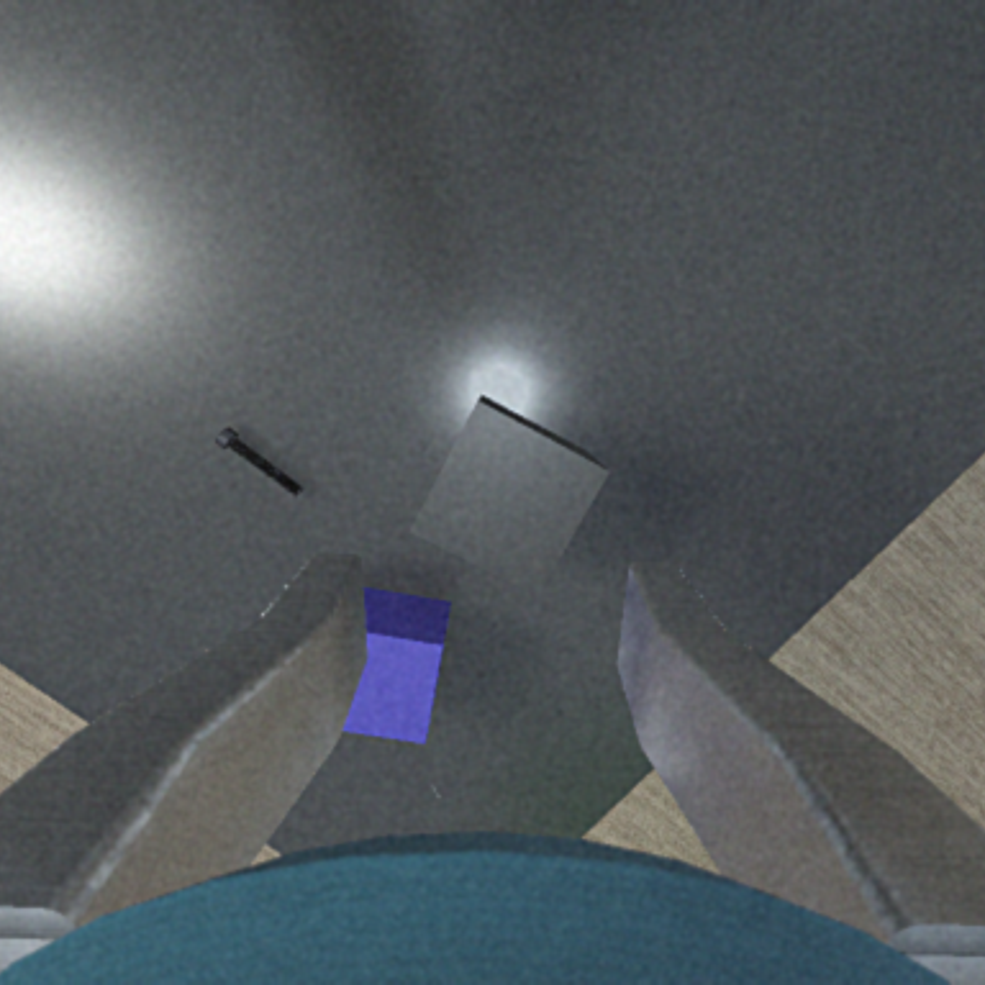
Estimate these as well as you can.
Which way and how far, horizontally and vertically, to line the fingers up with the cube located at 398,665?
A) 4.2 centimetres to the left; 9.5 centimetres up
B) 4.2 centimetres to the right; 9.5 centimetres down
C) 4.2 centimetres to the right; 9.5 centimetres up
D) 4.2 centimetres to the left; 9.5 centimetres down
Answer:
D
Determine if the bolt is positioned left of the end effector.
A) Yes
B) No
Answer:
A
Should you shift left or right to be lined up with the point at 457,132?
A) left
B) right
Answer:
A
